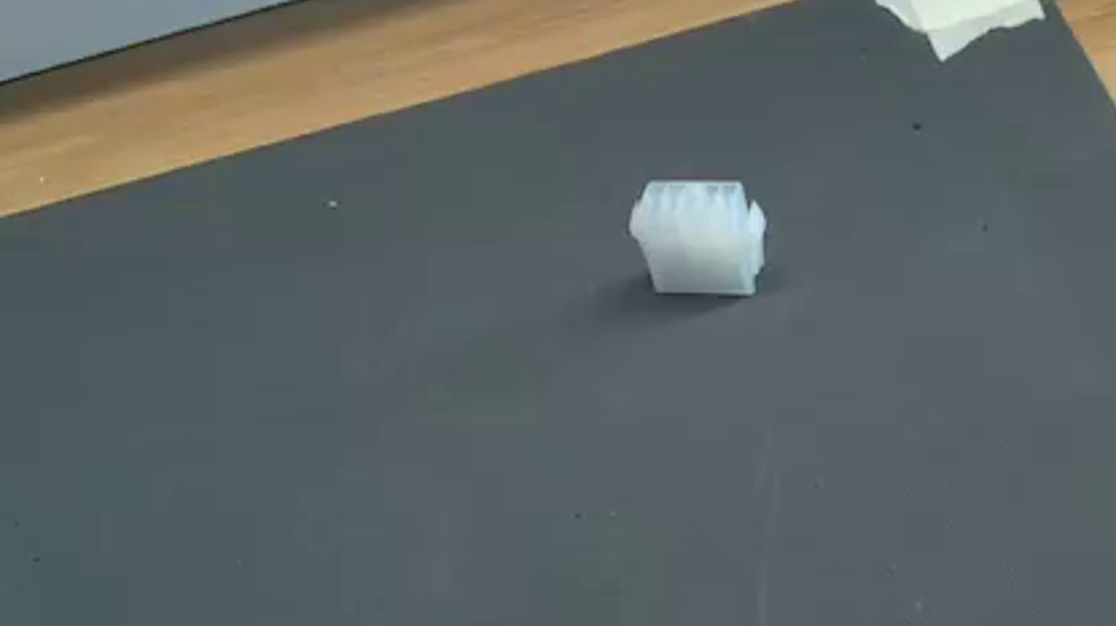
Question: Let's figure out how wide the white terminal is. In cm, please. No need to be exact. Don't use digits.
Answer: Three centimetres

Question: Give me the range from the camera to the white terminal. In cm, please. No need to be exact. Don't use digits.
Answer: Thirty-seven centimetres

